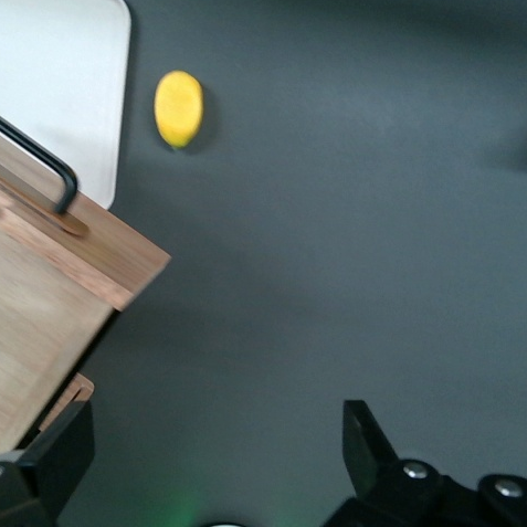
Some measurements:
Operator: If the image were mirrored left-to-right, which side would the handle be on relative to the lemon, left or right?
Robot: Right.
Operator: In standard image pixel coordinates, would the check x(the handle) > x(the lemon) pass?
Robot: No.
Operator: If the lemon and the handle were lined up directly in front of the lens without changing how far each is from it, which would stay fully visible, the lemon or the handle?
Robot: The handle.
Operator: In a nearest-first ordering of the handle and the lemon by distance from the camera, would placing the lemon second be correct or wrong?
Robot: Correct.
